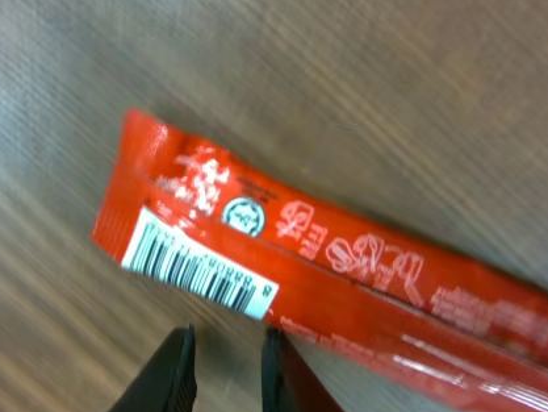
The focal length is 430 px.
Prompt: Does the slim red packet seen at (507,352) lie closer than 3.7 cm to the tips of the claw?
Response: Nope

